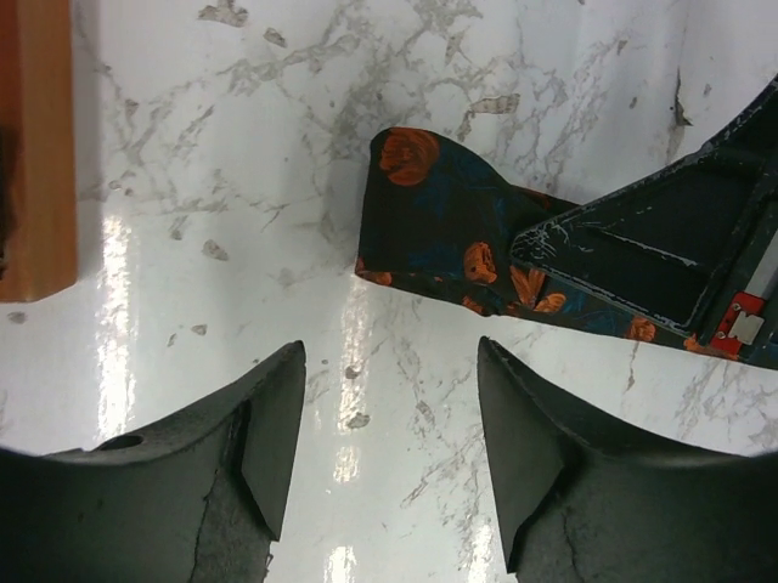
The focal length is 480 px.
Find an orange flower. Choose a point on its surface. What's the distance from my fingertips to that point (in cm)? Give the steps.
Where the fingertips would meet: pixel (390, 352), depth ~ 14.9 cm
Orange flower: pixel (411, 151), depth ~ 17.8 cm
Forward = object depth - fingertip depth = 17.8 - 14.9 = 2.9 cm
Right of the fingertips ~ 0.7 cm
Down from the fingertips ~ -7.2 cm
Total distance = sqrt(forward**2 + right**2 + down**2) = sqrt(2.9**2 + 0.7**2 + (-7.2)**2) = 7.8 cm
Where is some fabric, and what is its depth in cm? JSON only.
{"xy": [441, 215], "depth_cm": 18.7}
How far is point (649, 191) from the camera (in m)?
0.18
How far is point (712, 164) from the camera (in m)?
0.16
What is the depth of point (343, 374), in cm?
22.6
